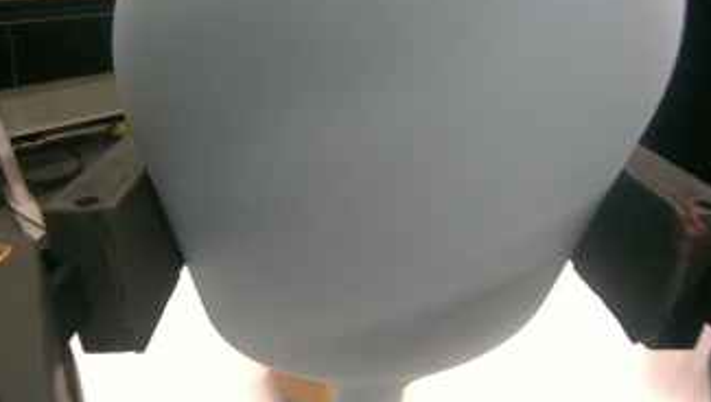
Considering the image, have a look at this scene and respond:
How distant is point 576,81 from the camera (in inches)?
2.37

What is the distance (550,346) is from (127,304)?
1.131ft

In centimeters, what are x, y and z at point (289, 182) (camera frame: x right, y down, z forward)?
(-0.9, -0.3, 6.5)

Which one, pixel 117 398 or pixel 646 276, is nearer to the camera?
pixel 646 276

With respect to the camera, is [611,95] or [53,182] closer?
[611,95]

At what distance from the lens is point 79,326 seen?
7.4 centimetres

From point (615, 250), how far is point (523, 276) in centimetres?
2.0

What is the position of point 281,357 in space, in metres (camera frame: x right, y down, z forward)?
(-0.014, 0.030, 0.091)

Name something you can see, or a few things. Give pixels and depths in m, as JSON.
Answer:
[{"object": "brush", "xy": [392, 136], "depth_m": 0.061}]

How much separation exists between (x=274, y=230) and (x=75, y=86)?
5.543ft

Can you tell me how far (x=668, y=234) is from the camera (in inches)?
2.93

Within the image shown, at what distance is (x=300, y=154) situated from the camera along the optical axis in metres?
0.063

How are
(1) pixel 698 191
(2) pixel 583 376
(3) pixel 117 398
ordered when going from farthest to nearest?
(2) pixel 583 376 → (3) pixel 117 398 → (1) pixel 698 191

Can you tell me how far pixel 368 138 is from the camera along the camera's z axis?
6.1 centimetres

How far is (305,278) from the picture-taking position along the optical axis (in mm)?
76

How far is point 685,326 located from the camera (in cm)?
7.8

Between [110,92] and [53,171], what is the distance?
1.254 ft

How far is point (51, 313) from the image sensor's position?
0.061 meters
